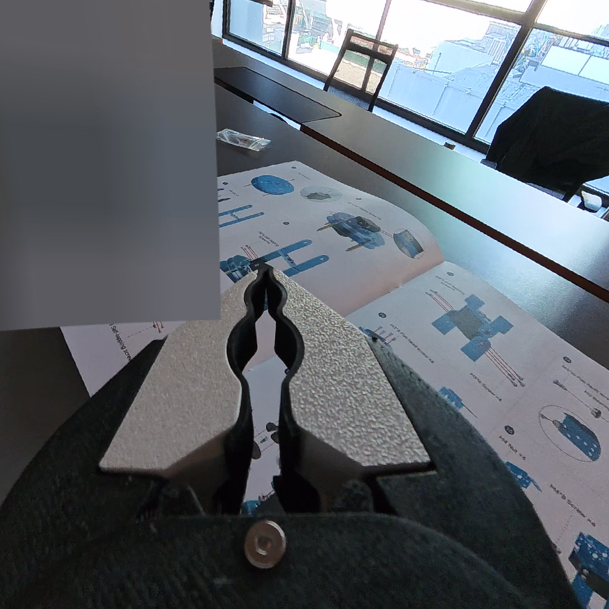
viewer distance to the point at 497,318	27.2 cm
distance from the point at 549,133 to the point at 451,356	250.3 cm
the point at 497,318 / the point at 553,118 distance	245.6 cm
